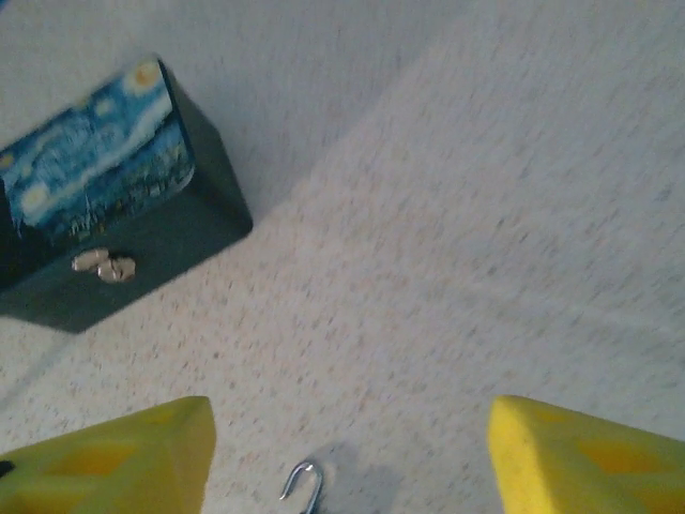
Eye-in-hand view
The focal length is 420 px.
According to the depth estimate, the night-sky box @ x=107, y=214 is 25 centimetres from the camera.
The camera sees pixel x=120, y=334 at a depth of 30 centimetres.
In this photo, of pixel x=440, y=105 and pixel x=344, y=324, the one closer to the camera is pixel x=344, y=324.
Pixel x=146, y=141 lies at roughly 26 centimetres from the camera.
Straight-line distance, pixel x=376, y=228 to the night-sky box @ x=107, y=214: 16 centimetres.
